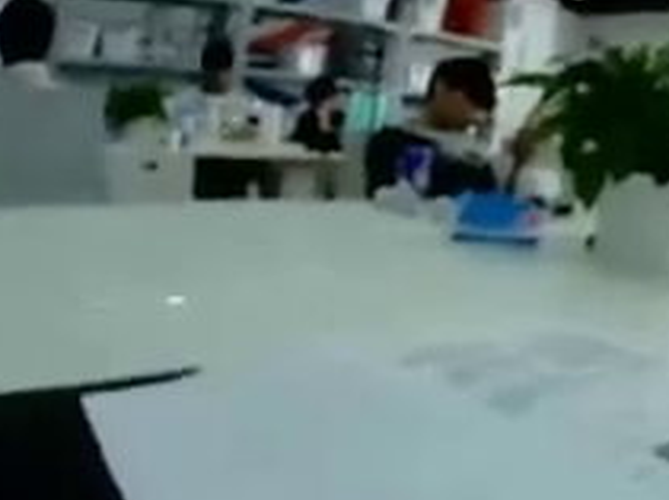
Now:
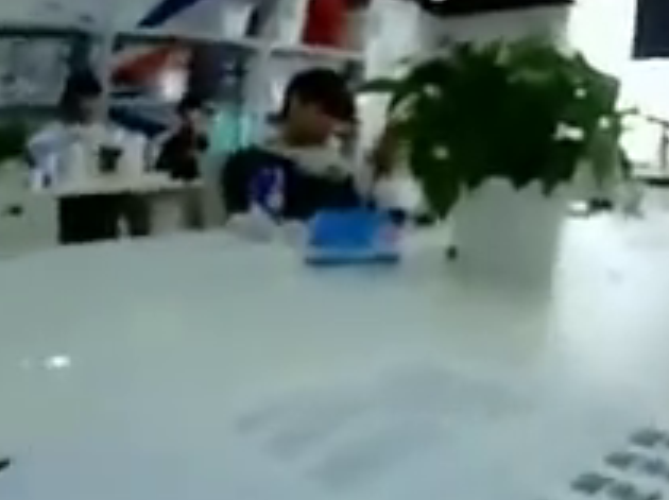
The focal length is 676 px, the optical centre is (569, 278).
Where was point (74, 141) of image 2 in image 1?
[209, 106]
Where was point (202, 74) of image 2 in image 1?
[342, 52]
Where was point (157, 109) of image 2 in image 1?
[293, 82]
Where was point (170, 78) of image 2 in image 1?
[306, 53]
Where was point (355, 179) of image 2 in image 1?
[492, 165]
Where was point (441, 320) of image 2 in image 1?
[579, 298]
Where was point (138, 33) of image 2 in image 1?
[278, 8]
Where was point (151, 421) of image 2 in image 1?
[323, 352]
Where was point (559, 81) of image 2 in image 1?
out of view
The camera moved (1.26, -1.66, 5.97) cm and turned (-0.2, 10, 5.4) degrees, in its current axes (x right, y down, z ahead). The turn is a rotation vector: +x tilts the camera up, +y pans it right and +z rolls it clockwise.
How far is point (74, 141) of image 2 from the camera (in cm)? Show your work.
Same point in image 1: (209, 106)
Lens distortion: too large to triangulate
Depth by eye ≈ 292.7 cm
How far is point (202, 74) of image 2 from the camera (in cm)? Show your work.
Same point in image 1: (342, 52)
Lens distortion: too large to triangulate
Depth by eye ≈ 425.4 cm
